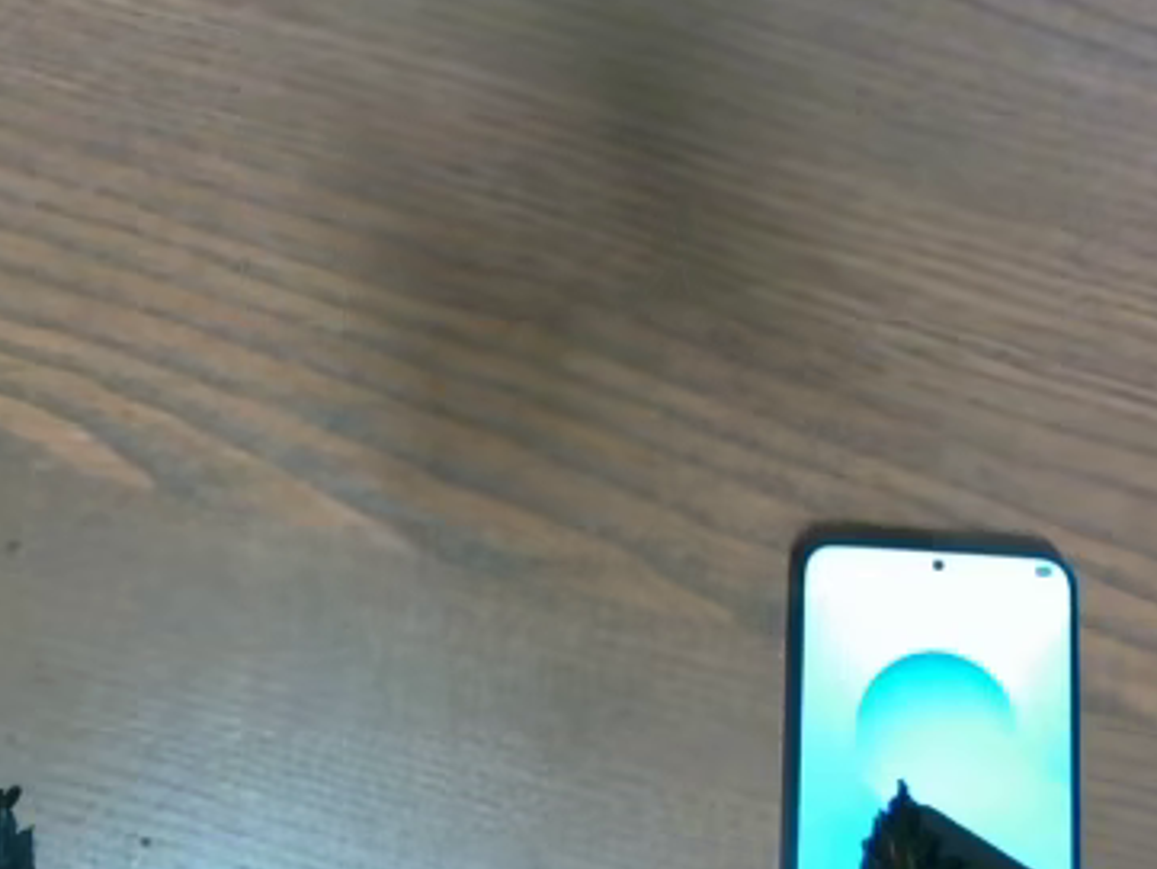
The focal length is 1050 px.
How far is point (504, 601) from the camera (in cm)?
28.4
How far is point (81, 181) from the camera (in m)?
0.30
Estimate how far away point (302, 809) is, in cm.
27.4
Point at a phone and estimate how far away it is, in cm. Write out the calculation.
Location: (934, 617)
Endpoints: (786, 794), (1078, 802)
Apparent size = sqrt((1078 - 786)**2 + (802 - 794)**2) = 292 px
Real size ~ 7.8 cm
Distance = focal length * real size / apparent size = 1050 * 7.8 / 292 = 28.0 cm
